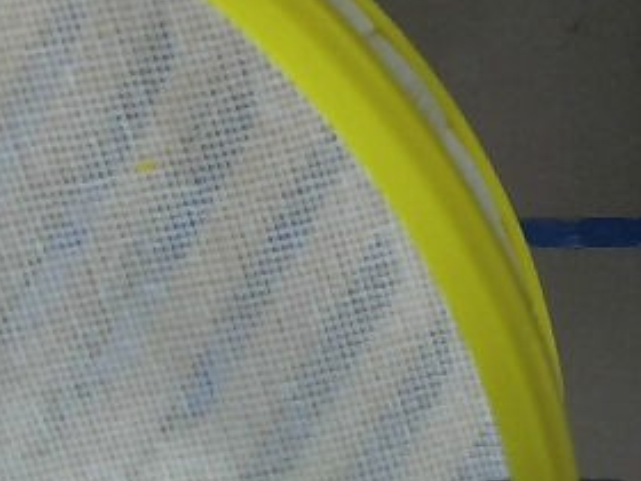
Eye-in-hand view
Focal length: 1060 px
lens-to-point (413, 74) distance - 0.118 m.
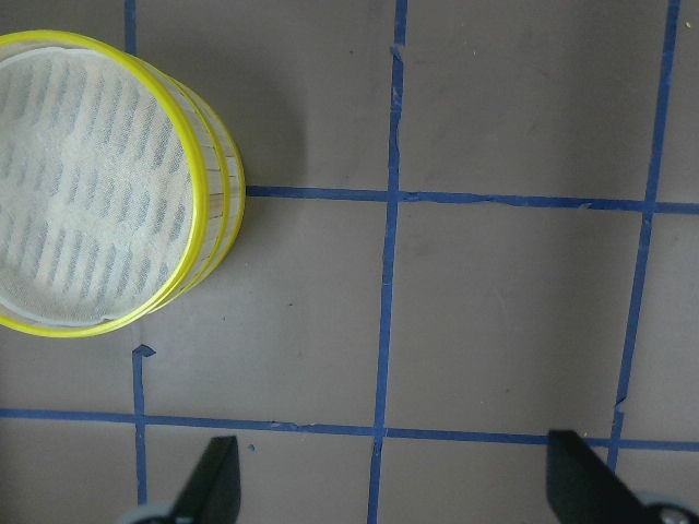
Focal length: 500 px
lens-to-point (422, 186) distance - 0.466 m.
